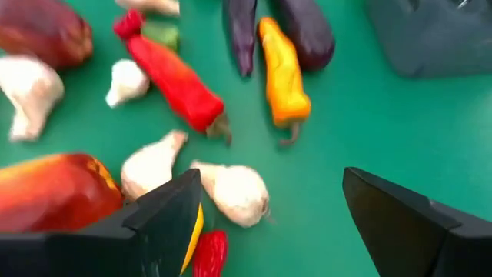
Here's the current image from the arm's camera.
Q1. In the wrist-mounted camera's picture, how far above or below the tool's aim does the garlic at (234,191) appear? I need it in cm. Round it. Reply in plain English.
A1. Seen from the wrist camera, the garlic at (234,191) sits off the gripper axis vertically, at 4 cm down.

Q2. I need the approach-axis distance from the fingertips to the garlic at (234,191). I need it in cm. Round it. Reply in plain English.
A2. To be level with the garlic at (234,191), the gripper must still advance 6 cm.

